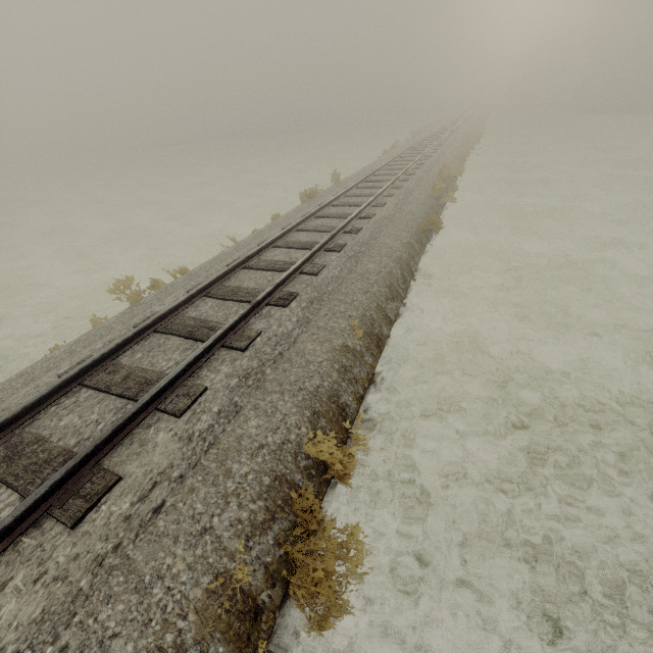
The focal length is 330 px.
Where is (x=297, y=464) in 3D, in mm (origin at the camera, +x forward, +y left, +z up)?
(3861, 344, -1635)

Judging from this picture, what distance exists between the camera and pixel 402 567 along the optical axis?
139 inches

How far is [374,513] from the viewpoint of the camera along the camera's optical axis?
13.3 feet

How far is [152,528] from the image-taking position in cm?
321

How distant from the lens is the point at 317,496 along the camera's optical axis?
3836mm

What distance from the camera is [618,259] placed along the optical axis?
941 cm

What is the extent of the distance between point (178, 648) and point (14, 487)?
8.23 ft

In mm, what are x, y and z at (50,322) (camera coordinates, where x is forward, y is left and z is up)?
(8969, 7581, 98)

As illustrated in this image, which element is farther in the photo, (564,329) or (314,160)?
(314,160)

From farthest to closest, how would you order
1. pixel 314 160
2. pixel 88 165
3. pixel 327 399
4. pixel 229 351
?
pixel 88 165 → pixel 314 160 → pixel 229 351 → pixel 327 399

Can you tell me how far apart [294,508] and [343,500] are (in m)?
0.77

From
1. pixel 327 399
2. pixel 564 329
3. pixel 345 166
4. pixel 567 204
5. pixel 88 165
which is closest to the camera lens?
pixel 327 399

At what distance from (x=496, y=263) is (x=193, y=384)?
9226mm

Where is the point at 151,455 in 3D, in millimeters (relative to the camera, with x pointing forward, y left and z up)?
(3736, 2002, -1477)

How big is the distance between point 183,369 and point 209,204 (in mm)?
18536

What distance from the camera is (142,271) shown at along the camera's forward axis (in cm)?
1180

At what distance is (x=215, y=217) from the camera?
17.5 meters

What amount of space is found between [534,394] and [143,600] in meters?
5.85

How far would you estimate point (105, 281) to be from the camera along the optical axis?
1129 centimetres

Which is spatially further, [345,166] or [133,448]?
[345,166]

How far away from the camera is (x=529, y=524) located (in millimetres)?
3807

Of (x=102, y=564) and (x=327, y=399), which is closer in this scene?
(x=102, y=564)

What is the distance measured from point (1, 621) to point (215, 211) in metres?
18.8
